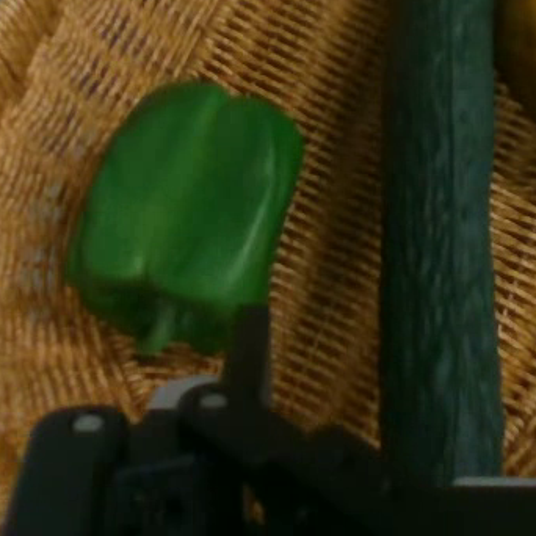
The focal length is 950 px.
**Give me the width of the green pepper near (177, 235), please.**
Approx. 5.8 centimeters.

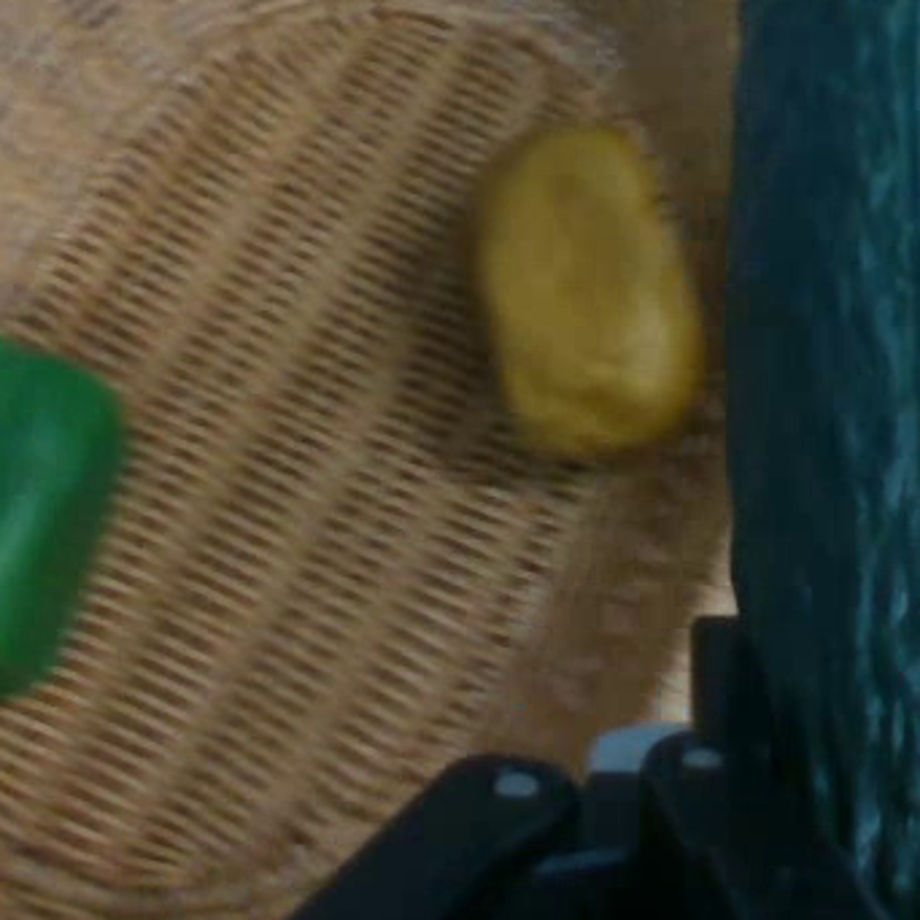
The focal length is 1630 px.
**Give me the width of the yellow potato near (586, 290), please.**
Approx. 5.2 centimeters.

